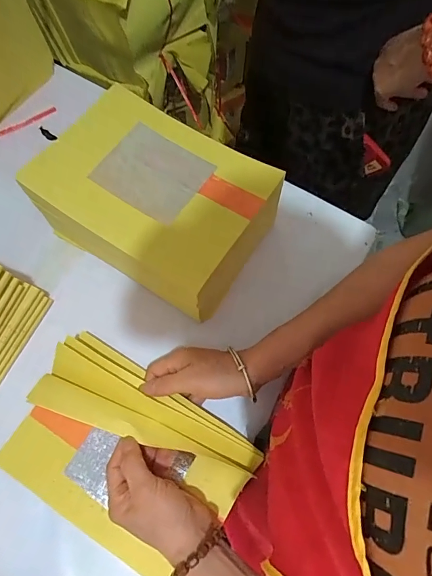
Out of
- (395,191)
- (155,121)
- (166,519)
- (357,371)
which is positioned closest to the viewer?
(357,371)

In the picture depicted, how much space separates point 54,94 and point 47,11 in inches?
9.21

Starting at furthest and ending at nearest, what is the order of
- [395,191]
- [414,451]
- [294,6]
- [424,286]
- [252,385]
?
[395,191]
[294,6]
[252,385]
[424,286]
[414,451]

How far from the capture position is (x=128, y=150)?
1.410 feet

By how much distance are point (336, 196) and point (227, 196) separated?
0.40 metres

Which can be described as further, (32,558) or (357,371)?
(32,558)

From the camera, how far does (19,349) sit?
17.39 inches

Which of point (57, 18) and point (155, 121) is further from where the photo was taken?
point (57, 18)

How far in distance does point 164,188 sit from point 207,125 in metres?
0.79

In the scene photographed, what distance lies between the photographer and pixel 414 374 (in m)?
0.17

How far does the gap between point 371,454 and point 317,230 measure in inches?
14.47

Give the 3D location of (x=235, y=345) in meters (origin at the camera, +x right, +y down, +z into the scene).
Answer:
(0.023, 0.067, 0.457)

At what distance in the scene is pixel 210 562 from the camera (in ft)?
1.00

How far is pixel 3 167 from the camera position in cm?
58.3

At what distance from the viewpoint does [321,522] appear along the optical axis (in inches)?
8.36

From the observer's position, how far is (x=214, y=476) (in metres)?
0.40

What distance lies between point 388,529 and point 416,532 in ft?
0.04

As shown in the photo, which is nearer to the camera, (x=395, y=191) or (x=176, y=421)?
(x=176, y=421)

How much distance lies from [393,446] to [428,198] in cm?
178.9

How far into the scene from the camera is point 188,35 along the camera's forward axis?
0.79m

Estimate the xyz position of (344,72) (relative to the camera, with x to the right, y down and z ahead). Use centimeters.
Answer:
(17.9, -29.9, 54.5)

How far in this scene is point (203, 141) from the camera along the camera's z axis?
1.404ft

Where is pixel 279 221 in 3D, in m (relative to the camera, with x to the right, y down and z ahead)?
(0.082, -0.085, 0.499)
